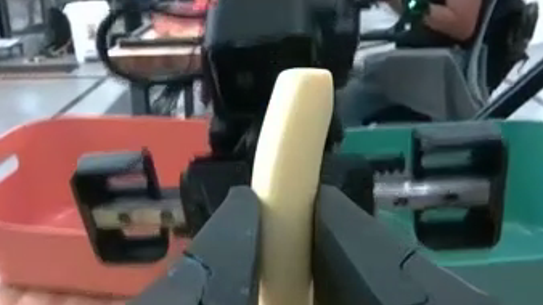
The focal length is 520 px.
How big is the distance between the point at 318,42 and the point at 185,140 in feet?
1.233

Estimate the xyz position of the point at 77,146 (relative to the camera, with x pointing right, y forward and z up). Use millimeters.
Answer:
(-229, 601, 7)

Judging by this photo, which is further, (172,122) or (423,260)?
(172,122)

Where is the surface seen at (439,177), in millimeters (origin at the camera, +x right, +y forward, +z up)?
(71, 229, -10)

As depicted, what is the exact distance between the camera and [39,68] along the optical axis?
16.304ft

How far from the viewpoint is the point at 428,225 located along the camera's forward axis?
0.817ft

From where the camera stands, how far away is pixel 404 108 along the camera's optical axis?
5.273 feet

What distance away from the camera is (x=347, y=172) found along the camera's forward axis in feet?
0.704

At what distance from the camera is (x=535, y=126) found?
56.3cm

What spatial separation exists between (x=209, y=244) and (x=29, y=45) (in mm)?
5988

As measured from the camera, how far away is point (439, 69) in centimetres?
157.2

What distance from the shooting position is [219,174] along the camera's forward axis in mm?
224

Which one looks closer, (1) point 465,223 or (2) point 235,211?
(2) point 235,211

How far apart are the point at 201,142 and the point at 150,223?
1.117 feet

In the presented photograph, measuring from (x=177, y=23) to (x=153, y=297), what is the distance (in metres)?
2.097

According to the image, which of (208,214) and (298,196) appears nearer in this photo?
(298,196)

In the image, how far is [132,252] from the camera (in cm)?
25.6

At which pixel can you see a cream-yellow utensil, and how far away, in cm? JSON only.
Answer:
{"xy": [289, 233], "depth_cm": 10.9}
